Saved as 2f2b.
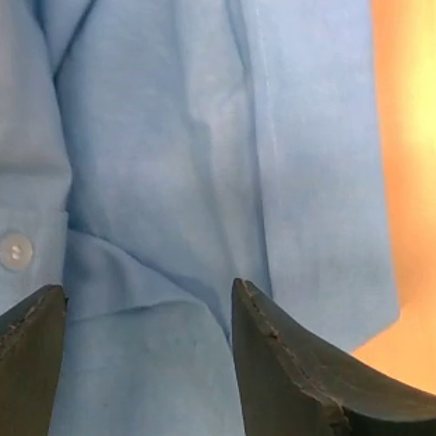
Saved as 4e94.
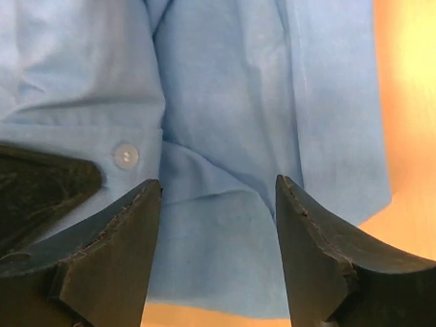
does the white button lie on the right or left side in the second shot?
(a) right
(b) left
b
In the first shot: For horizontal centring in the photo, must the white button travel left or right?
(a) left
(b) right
b
